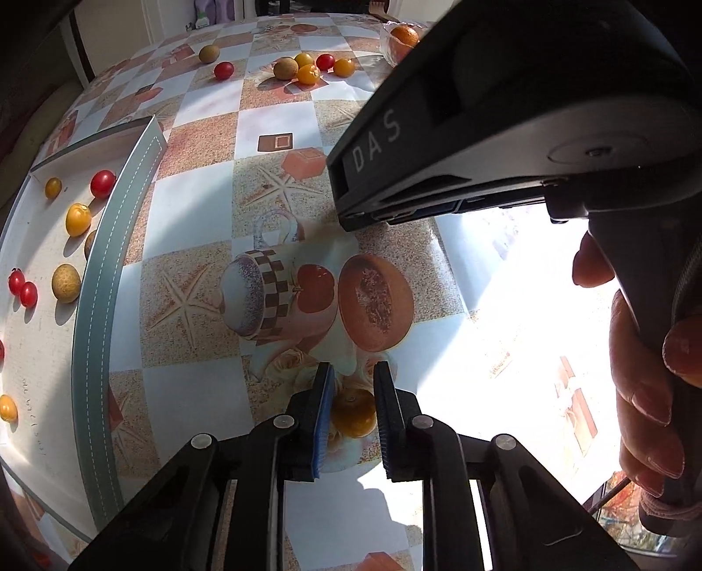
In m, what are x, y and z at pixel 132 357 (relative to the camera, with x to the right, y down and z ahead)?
(-0.128, 0.033, 0.115)

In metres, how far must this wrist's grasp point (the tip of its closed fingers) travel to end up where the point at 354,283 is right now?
0.046

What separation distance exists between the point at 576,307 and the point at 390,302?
0.168 m

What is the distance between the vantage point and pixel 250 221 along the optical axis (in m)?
0.148

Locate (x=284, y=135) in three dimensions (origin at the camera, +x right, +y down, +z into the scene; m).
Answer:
(-0.051, -0.123, 0.171)

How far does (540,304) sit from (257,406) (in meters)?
0.194

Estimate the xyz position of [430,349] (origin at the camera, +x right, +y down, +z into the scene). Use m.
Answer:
(0.042, 0.027, 0.143)

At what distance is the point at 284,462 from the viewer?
6.7cm

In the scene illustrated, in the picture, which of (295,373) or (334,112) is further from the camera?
(334,112)

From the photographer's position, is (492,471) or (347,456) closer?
(492,471)

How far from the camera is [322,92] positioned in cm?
19.3

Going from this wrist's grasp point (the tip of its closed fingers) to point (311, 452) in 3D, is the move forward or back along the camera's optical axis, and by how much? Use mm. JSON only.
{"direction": "back", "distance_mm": 60}

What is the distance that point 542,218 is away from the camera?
0.189 m

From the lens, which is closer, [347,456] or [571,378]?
[347,456]

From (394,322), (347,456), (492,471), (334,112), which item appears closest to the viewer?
(492,471)

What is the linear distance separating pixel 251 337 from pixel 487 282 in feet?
0.474

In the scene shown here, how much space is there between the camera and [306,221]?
0.153 m

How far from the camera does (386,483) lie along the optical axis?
0.119 m

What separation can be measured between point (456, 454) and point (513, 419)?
0.360 ft

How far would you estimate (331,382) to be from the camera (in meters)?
0.111

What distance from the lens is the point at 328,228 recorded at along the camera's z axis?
0.503 ft

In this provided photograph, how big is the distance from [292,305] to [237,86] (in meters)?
0.231

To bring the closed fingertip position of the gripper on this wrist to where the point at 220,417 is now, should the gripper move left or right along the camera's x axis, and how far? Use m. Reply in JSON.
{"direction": "left", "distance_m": 0.067}

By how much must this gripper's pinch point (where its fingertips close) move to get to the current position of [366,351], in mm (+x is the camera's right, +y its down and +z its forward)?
(7, -8, 7)

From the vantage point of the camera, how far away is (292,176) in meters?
0.161

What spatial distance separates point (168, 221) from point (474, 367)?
210mm

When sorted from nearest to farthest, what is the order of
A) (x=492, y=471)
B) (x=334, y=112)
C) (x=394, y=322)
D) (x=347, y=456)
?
(x=492, y=471) < (x=347, y=456) < (x=394, y=322) < (x=334, y=112)
